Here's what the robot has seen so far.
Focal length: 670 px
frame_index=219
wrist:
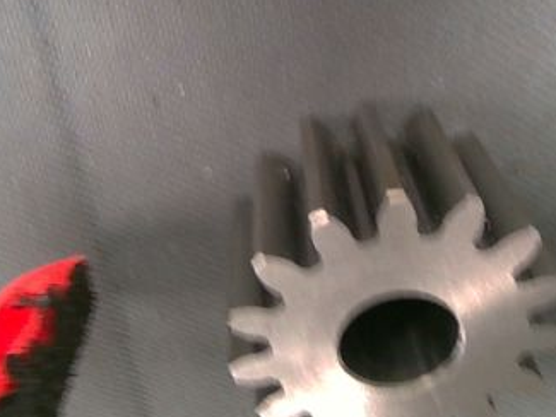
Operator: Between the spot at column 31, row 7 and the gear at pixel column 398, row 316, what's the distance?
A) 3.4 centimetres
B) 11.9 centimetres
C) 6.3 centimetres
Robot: C
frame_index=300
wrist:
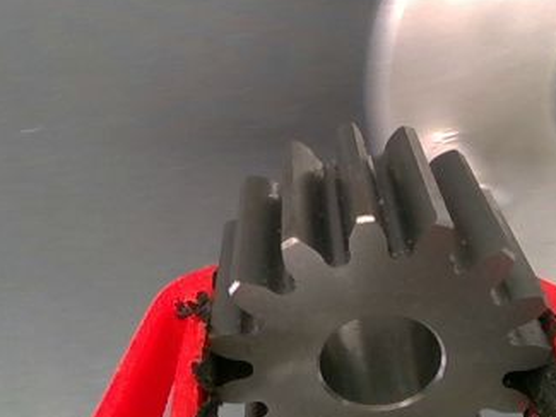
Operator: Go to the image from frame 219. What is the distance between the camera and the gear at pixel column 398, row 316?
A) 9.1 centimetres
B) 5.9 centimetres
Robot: A
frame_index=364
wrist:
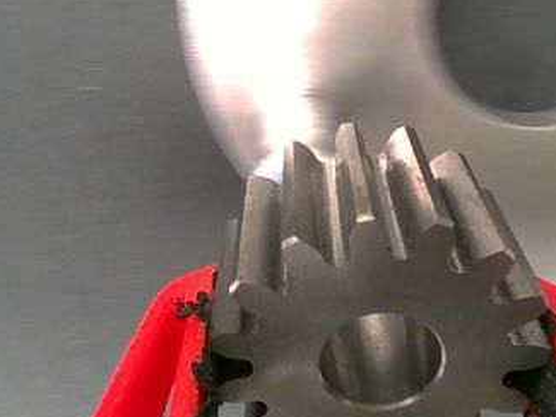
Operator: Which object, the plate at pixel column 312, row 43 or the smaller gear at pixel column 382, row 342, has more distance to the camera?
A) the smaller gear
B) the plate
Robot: B
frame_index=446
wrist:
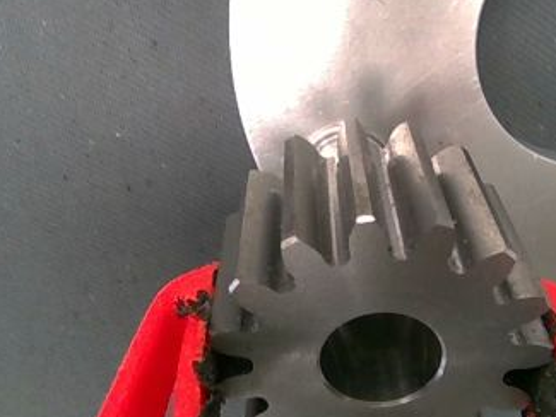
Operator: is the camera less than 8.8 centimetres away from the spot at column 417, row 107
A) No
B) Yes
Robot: A
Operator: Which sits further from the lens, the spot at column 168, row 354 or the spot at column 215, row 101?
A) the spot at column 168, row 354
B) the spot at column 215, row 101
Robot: B
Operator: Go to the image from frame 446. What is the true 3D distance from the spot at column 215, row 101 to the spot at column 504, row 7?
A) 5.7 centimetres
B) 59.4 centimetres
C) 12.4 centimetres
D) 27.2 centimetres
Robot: A
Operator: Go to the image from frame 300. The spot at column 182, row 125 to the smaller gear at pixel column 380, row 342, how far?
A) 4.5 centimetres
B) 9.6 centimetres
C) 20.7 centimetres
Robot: B
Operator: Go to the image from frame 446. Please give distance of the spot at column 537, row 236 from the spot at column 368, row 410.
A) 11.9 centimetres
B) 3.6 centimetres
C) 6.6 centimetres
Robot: C
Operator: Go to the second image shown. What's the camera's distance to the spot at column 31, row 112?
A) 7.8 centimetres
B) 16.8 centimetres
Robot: B
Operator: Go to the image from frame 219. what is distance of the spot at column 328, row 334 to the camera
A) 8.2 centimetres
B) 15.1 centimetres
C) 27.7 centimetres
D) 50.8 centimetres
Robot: A
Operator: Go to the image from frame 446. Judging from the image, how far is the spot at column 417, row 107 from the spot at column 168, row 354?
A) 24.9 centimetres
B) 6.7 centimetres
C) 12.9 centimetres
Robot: B
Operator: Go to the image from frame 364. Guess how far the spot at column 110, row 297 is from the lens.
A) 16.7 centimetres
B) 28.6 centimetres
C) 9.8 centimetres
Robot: A
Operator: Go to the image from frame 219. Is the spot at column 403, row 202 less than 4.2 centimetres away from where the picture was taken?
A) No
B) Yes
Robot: A
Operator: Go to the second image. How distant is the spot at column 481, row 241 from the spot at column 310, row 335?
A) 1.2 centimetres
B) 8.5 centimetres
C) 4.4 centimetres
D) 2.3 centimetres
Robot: D
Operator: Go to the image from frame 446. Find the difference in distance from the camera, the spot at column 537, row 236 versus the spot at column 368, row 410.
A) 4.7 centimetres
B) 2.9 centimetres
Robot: A
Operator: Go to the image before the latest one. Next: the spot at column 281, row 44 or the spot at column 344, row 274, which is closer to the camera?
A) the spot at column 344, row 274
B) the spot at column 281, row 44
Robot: A
